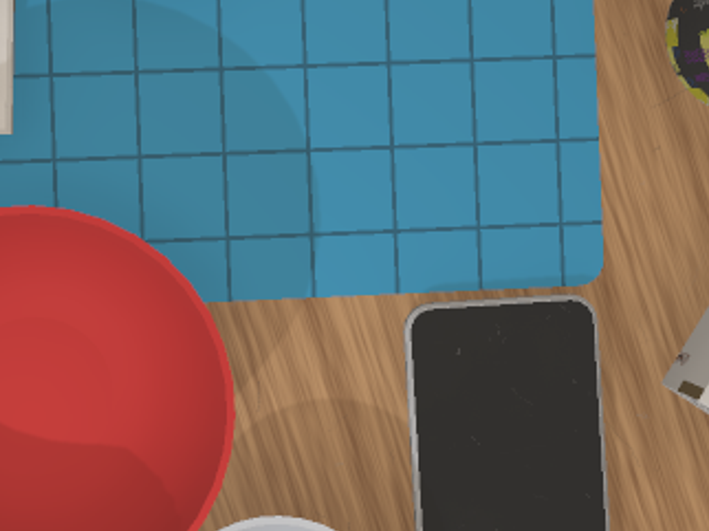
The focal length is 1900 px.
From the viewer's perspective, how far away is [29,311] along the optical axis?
2.422 ft

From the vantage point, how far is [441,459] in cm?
75.7

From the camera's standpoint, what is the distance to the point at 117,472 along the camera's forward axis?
0.74 m

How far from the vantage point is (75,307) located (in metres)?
0.74

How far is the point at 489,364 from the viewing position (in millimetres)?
757

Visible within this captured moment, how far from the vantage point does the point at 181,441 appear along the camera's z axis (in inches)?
28.71
